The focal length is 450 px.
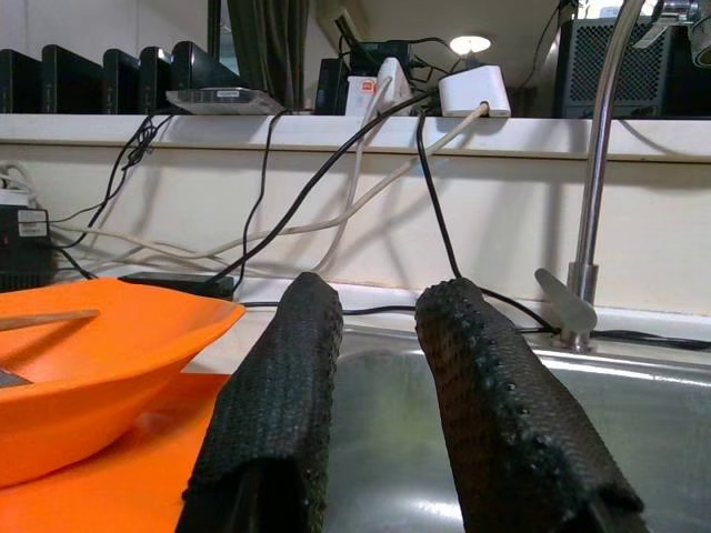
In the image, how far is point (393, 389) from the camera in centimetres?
42.7

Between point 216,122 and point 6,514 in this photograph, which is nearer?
point 6,514

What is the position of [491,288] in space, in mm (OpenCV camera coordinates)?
(163, 32, 532)

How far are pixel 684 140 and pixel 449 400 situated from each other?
1.642 feet

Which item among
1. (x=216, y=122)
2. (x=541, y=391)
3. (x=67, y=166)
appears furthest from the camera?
(x=67, y=166)

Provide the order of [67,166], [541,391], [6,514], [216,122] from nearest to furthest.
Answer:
[541,391], [6,514], [216,122], [67,166]

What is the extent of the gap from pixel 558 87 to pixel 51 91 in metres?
0.73

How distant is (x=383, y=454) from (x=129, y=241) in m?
0.43

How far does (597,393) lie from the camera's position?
0.41 metres

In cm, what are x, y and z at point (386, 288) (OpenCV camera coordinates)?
(3.8, 3.4, 56.1)

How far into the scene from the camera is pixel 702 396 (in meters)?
0.39

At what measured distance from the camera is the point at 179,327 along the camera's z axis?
27.4 centimetres

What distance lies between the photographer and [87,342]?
0.920 feet

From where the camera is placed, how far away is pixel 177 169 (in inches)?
23.90

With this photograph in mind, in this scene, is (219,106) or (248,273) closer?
(219,106)

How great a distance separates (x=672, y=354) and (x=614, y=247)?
0.411ft

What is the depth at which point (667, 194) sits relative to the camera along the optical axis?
0.48 meters

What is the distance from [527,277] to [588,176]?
0.447 ft

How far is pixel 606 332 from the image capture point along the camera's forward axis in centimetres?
49.0

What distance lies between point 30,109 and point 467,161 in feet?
2.29

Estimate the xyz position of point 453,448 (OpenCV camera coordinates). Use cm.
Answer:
(1.8, 3.3, 7.9)

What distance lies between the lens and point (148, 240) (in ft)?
2.03

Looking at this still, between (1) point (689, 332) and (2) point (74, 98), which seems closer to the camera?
(1) point (689, 332)
